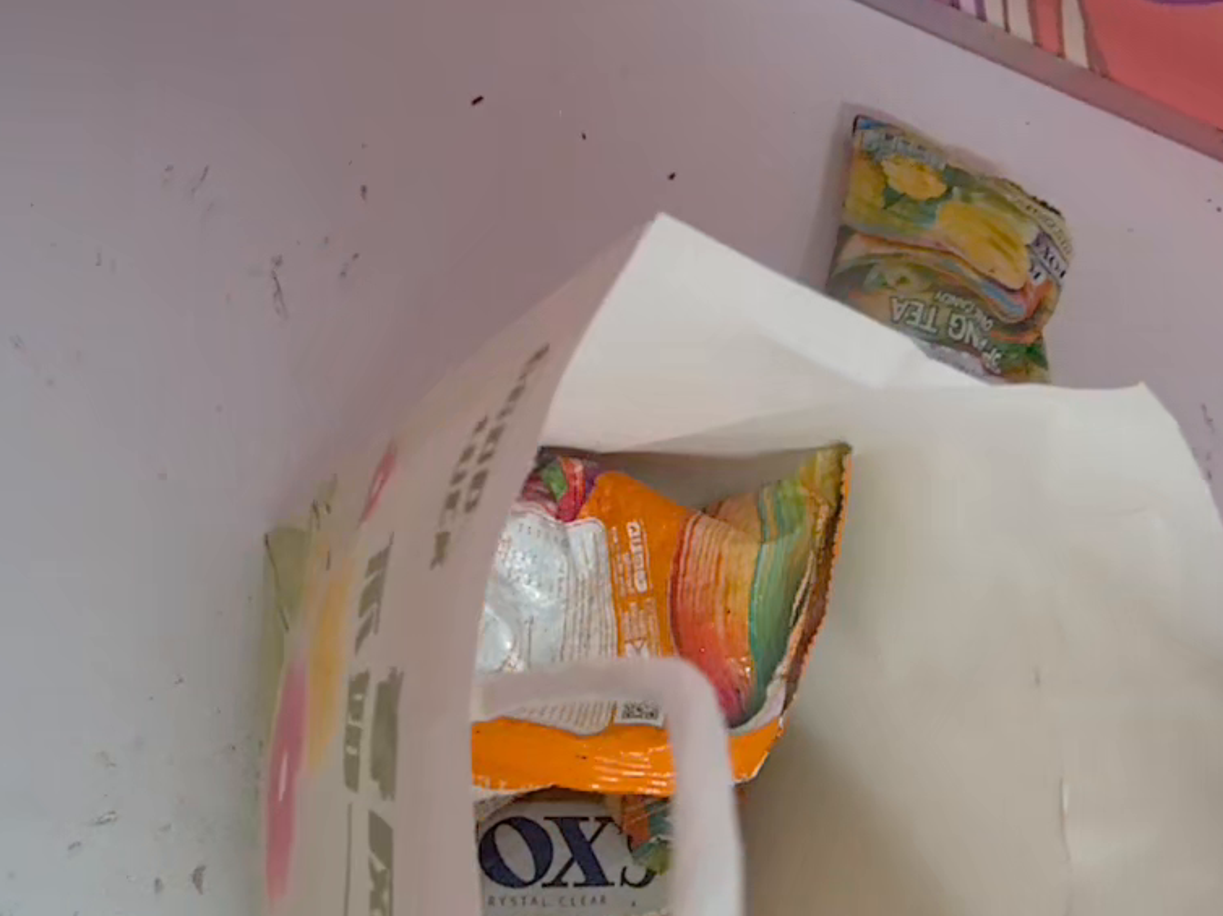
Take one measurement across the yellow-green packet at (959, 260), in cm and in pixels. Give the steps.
Actual span: about 11.4 cm
Edges: (840, 198), (1055, 311)
Span in pixels = sqrt((1055 - 840)^2 + (311 - 198)^2) = 243 px
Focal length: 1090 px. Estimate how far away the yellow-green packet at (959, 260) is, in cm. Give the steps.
Distance from the camera = focal length * actual span / span in pixels = 1090 * 11.4 / 243 = 51.1 cm
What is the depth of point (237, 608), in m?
0.384
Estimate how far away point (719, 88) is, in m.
0.502
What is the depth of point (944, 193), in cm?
50.8
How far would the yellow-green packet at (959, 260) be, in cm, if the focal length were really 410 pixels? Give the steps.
Distance from the camera = focal length * actual span / span in pixels = 410 * 11.4 / 243 = 19.2 cm
